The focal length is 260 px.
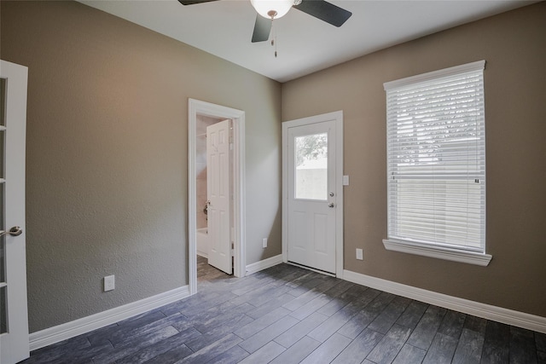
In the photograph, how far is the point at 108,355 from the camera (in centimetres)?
189

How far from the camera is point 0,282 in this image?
177cm

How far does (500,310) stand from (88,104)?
13.3ft

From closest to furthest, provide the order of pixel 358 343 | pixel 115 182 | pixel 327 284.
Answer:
pixel 358 343
pixel 115 182
pixel 327 284

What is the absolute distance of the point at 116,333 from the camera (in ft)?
7.09

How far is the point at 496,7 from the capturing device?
222 centimetres

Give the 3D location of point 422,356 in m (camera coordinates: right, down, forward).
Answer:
(1.08, 1.26, 1.88)

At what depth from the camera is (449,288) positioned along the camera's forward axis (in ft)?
8.42

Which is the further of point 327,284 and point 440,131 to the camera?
point 327,284

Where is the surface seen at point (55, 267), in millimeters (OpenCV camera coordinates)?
(-1733, 678, 2064)

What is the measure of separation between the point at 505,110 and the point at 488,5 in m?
0.90

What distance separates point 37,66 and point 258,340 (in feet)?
8.95

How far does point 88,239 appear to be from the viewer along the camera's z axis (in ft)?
7.31

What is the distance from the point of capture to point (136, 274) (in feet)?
8.20

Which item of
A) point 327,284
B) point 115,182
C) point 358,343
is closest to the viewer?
point 358,343

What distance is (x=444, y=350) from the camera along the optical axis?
76.2 inches

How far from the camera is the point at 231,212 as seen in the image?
348 cm

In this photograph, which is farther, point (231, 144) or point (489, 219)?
point (231, 144)

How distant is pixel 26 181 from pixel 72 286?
91cm

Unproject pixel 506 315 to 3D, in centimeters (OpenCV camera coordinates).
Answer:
(205, 118, 228)

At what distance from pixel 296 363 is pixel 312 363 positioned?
0.11 m

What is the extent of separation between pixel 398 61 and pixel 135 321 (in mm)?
3736

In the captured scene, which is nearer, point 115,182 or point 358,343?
point 358,343
